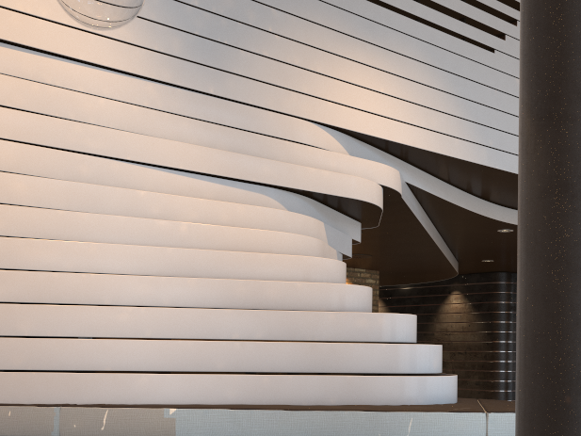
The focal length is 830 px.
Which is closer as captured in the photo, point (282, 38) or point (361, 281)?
point (282, 38)

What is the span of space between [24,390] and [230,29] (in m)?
2.78

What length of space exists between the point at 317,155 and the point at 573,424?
4328 millimetres

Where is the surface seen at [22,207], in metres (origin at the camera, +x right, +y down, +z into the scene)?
(-1.46, -0.04, 4.71)

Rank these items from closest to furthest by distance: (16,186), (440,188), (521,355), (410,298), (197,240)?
(521,355), (16,186), (197,240), (440,188), (410,298)

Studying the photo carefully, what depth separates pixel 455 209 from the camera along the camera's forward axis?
28.5 feet

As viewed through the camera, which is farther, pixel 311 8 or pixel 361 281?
pixel 361 281

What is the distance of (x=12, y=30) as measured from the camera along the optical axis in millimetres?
4903

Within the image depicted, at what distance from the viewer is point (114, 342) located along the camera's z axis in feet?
14.8

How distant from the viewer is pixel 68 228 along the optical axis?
4.81 m

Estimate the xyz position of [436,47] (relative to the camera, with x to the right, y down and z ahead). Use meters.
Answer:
(1.23, -1.42, 7.18)

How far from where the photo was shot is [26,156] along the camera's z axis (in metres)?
4.84

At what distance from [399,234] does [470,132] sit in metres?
2.24

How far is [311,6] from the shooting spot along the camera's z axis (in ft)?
20.8

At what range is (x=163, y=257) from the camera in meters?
4.88

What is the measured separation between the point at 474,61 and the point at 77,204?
4039mm

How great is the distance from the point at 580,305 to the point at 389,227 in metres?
6.77

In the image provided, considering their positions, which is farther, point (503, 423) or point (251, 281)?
point (251, 281)

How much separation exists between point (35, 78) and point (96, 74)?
1.23ft

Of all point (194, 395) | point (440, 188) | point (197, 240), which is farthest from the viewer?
point (440, 188)

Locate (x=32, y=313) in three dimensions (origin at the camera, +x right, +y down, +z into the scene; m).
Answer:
(-1.37, 0.51, 4.51)

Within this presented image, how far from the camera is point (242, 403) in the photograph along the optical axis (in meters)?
4.40

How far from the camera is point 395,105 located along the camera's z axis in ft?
22.3
